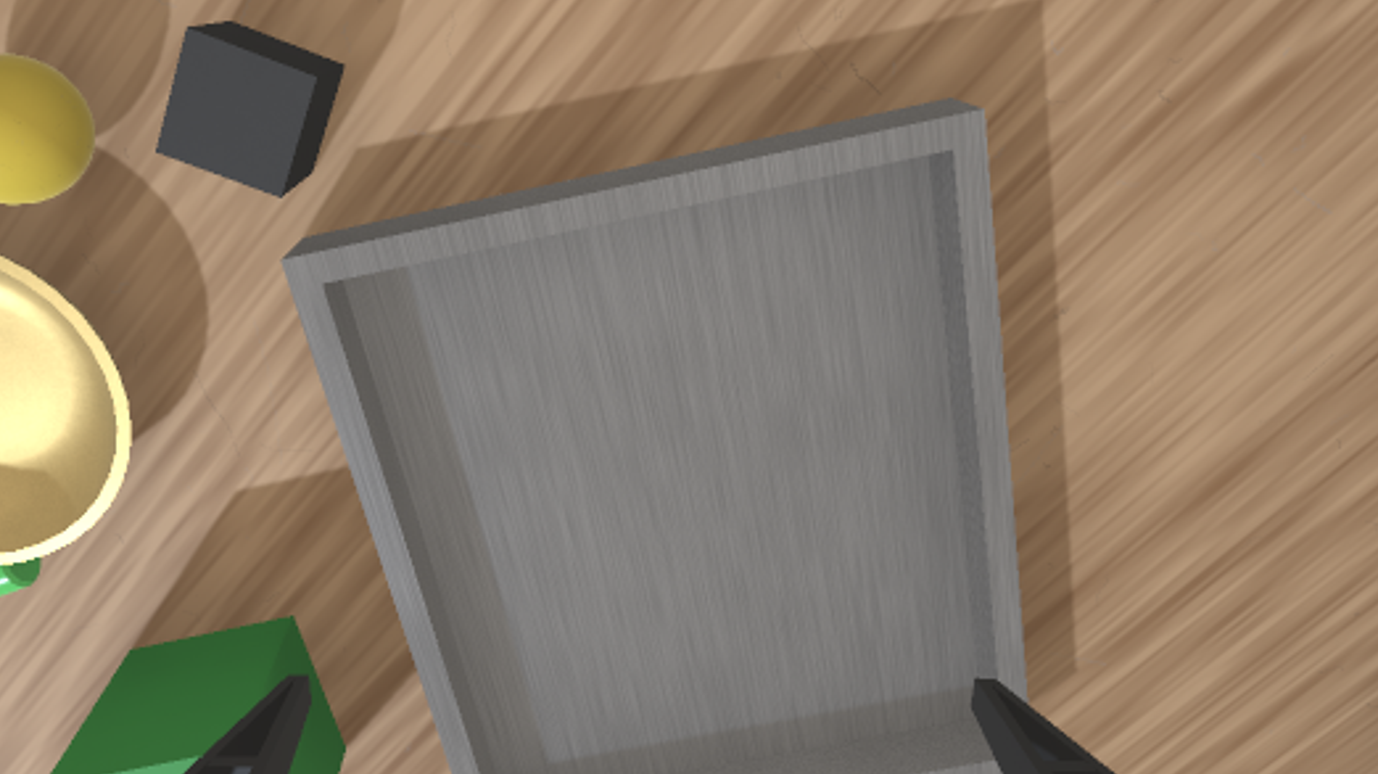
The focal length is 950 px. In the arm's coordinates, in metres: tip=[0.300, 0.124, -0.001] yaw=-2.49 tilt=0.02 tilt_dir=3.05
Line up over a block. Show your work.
Block: at (249, 106)
Where the gripper would land: (614, 437)
Gap right in the image: about -0.072 m
Gap up in the image: about 0.081 m
Image right, in the arm's axes = (cos(yaw), sin(yaw)) = (cos(-2.49), sin(-2.49)) = (-0.795, -0.606)
Image up, in the arm's axes = (-sin(yaw), cos(yaw)) = (0.606, -0.795)
Move = gap right * image right + gap up * image up = -0.072 * (-0.795, -0.606) + 0.081 * (0.606, -0.795) = (0.106, -0.021) m
New position = tip + move = (0.300, 0.124) + (0.106, -0.021) = (0.406, 0.103) m
Length of the move = sqrt(0.106^2 + (-0.021)^2) = 0.108 m
Lined up before moving (within 0.02 m)? 0.108 >= 0.02, so no
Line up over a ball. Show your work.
Ball: at (9, 128)
Where the gripper would land: (614, 437)
Gap right in the image: about -0.115 m
Gap up in the image: about 0.077 m
Image right, in the arm's axes = (cos(yaw), sin(yaw)) = (cos(-2.49), sin(-2.49)) = (-0.795, -0.606)
Image up, in the arm's axes = (-sin(yaw), cos(yaw)) = (0.606, -0.795)
Move = gap right * image right + gap up * image up = -0.115 * (-0.795, -0.606) + 0.077 * (0.606, -0.795) = (0.138, 0.008) m
New position = tip + move = (0.300, 0.124) + (0.138, 0.008) = (0.438, 0.132) m
Length of the move = sqrt(0.138^2 + 0.008^2) = 0.138 m
Lined up before moving (within 0.02 m)? 0.138 >= 0.02, so no
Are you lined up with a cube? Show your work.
Cube: at (178, 725)
Where the gripper would land: (614, 437)
Gap right in the image: about -0.099 m
Gap up in the image: about -0.058 m
Image right, in the arm's axes = (cos(yaw), sin(yaw)) = (cos(-2.49), sin(-2.49)) = (-0.795, -0.606)
Image up, in the arm's axes = (-sin(yaw), cos(yaw)) = (0.606, -0.795)
Move = gap right * image right + gap up * image up = -0.099 * (-0.795, -0.606) + (-0.058) * (0.606, -0.795) = (0.044, 0.106) m
New position = tip + move = (0.300, 0.124) + (0.044, 0.106) = (0.344, 0.230) m
Length of the move = sqrt(0.044^2 + 0.106^2) = 0.115 m
Lined up (within 0.02 m)? 0.115 >= 0.02, so no
